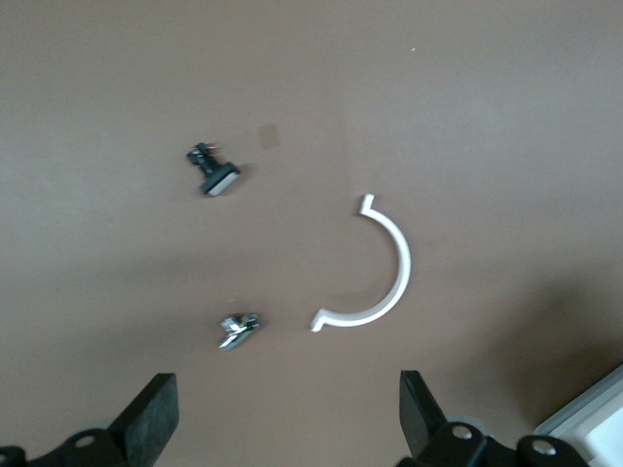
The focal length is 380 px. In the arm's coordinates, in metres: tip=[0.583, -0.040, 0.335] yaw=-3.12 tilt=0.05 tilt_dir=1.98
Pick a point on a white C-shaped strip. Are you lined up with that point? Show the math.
White C-shaped strip: at (404, 268)
Spot straight below the gripper: (301, 248)
Offset right in the picture ≈ 0.137 m
Offset up in the picture ≈ -0.029 m
Picture right, in the arm's axes = (cos(yaw), sin(yaw)) = (cos(-3.12), sin(-3.12)) = (-1.000, -0.022)
Picture up, in the arm's axes = (-sin(yaw), cos(yaw)) = (0.022, -1.000)
Move = offset right × picture right + offset up × picture up = 0.137 × (-1.000, -0.022) + (-0.029) × (0.022, -1.000) = (-0.138, 0.026) m
Target = tip + move = (0.583, -0.040) + (-0.138, 0.026) = (0.445, -0.014) m
Length of the move = √((-0.138)² + 0.026²) = 0.140 m
Lined up (within 0.02 m)? 0.140 ≥ 0.02, so no
